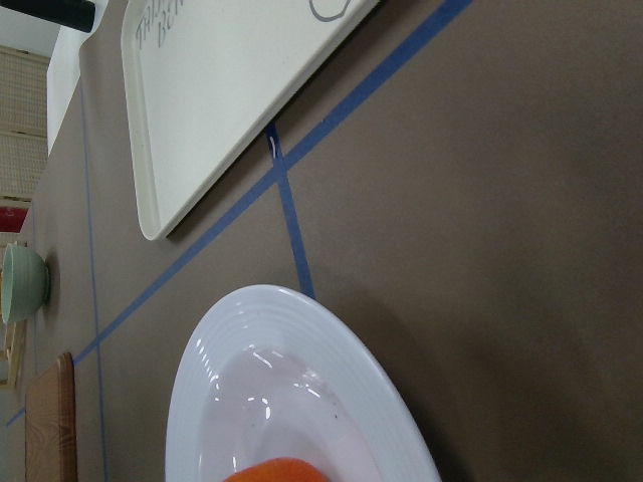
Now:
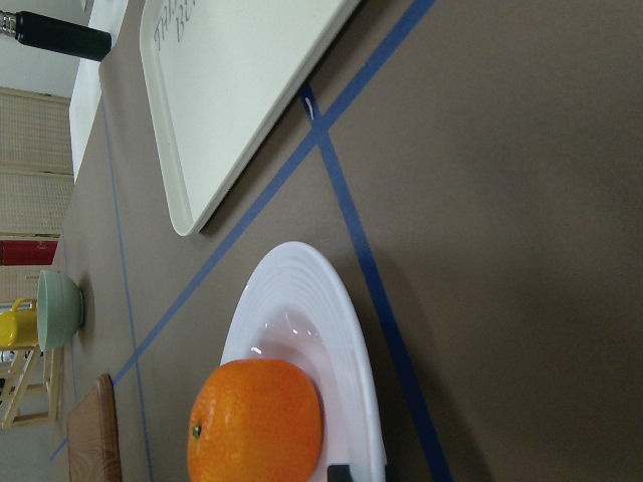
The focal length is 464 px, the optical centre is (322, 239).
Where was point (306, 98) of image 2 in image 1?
[271, 137]
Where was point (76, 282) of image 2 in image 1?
[43, 258]
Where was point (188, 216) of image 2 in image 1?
[156, 220]
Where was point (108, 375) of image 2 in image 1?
[69, 354]
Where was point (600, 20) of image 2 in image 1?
[506, 138]
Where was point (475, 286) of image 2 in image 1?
[393, 339]
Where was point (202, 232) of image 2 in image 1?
[168, 237]
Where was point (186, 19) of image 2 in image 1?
[168, 27]
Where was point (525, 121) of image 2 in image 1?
[443, 207]
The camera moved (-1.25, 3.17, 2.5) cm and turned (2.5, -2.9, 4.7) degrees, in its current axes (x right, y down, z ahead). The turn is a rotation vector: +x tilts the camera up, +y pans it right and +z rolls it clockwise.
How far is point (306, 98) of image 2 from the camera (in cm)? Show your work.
Same point in image 1: (271, 137)
Lens distortion: small
Without the rotation = (271, 137) rotated by (-2.5, 2.9, -4.7) degrees = (288, 162)
Shift in y = 162 - 98 = 64 px
Pixels from centre = 162 - 239 = -77 px
Depth = (focal length · move down - pixels from centre · move ahead) / shift = (464 · 3.17 - (-77) · 2.5) / 64 = (1470.88 - (-192.5)) / 64 = 1663.38 / 64 = 26.0 cm
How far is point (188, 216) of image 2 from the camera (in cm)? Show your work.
Same point in image 1: (156, 220)
Lens distortion: small
Without the rotation = (156, 220) rotated by (-2.5, 2.9, -4.7) degrees = (182, 253)
Shift in y = 253 - 216 = 37 px
Pixels from centre = 253 - 239 = 14 px
Depth = (focal length · move down - pixels from centre · move ahead) / shift = (464 · 3.17 - 14 · 2.5) / 37 = (1470.88 - 35) / 37 = 1435.88 / 37 = 38.8 cm
